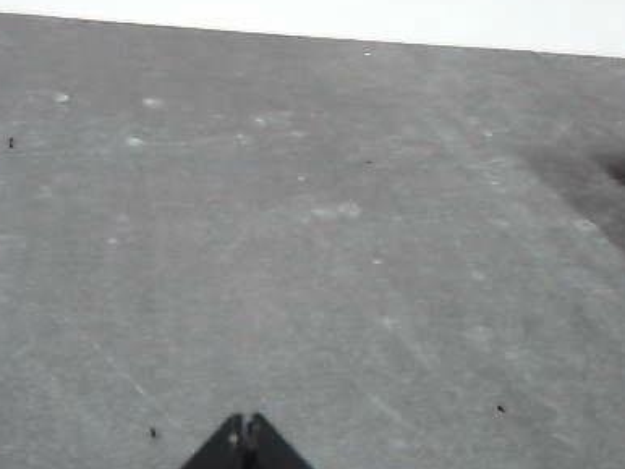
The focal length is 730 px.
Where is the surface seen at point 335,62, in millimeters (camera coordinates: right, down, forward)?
(20, -157, 690)

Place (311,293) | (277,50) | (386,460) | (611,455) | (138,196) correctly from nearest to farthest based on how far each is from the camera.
1. (386,460)
2. (611,455)
3. (311,293)
4. (138,196)
5. (277,50)

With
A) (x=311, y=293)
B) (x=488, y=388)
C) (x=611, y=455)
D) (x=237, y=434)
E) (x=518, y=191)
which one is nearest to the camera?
(x=237, y=434)

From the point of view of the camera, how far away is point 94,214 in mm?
393

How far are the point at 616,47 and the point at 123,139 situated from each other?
59.7 cm

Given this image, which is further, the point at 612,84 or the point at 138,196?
the point at 612,84

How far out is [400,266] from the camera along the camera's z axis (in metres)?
0.402

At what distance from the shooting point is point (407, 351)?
13.26 inches

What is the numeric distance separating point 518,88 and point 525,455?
1.568ft

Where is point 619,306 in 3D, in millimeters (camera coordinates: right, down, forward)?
(160, 39, 402)

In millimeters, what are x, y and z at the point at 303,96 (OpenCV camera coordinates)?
(-8, -111, 602)

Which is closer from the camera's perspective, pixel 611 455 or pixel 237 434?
pixel 237 434

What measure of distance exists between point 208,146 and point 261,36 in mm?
263

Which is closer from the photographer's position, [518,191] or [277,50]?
[518,191]

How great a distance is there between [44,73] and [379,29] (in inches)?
13.88

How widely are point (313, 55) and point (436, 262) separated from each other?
343mm

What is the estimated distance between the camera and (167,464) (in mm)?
255

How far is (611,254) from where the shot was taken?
0.451 m

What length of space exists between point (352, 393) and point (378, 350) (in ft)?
0.113

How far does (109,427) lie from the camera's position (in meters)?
0.265

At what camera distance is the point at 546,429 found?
1.012 feet

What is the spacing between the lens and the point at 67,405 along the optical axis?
27.1 centimetres

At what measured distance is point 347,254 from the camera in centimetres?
40.2
